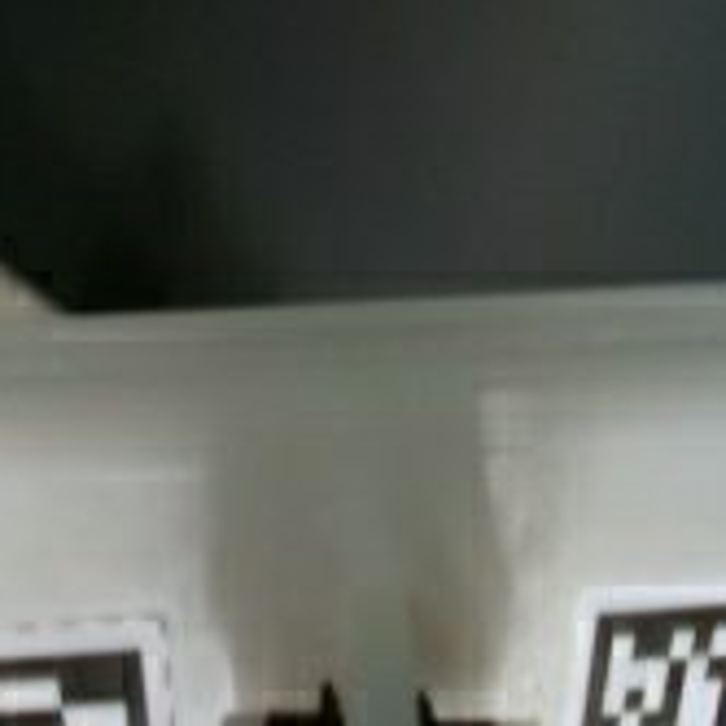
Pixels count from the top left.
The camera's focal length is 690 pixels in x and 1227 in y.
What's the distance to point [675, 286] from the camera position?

I'd estimate 11 inches.

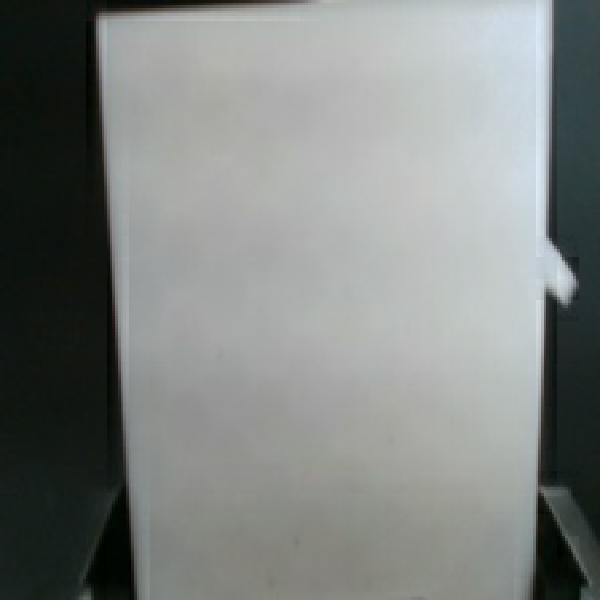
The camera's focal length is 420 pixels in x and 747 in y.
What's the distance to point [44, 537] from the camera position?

I'd estimate 9 inches.

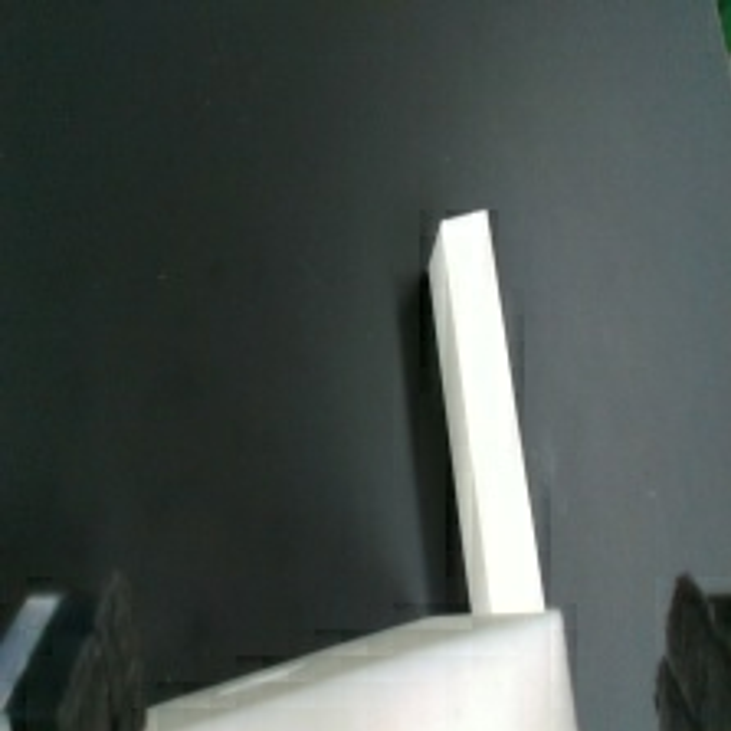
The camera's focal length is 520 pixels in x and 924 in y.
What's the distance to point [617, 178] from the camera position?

I'd estimate 10 inches.

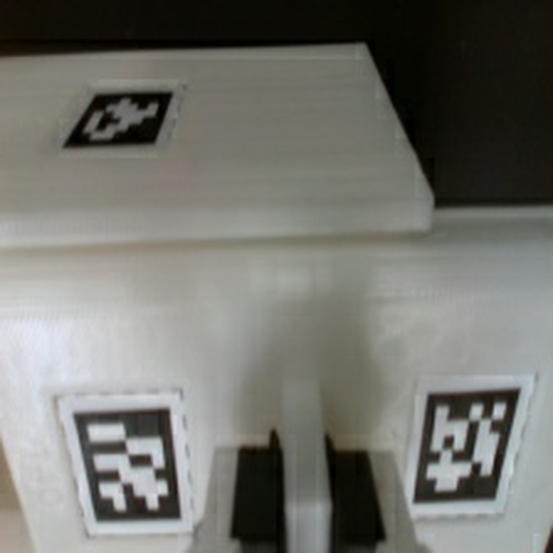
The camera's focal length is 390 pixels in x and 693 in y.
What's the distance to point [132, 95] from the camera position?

I'd estimate 4 inches.

